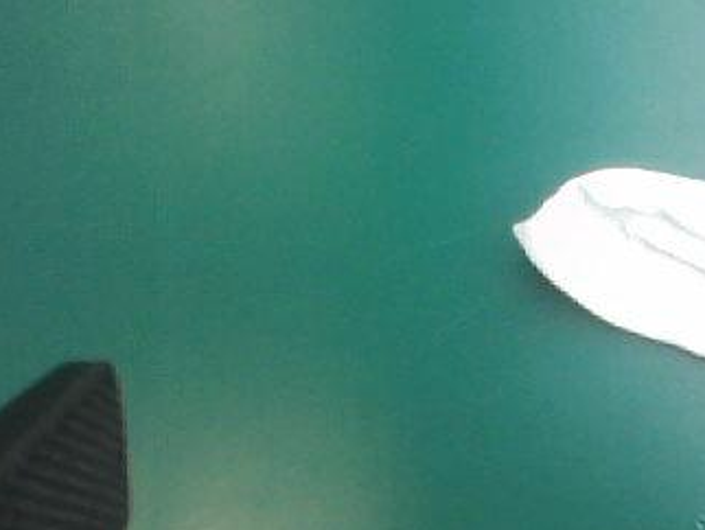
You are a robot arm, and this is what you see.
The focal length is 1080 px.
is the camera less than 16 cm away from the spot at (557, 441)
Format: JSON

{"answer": false}

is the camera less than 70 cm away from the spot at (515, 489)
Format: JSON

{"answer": true}

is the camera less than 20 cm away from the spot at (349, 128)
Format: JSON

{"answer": false}

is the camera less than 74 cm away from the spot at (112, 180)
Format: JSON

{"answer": true}

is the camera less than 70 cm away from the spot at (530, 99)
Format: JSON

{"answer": true}

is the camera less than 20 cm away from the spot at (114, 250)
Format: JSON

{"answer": false}

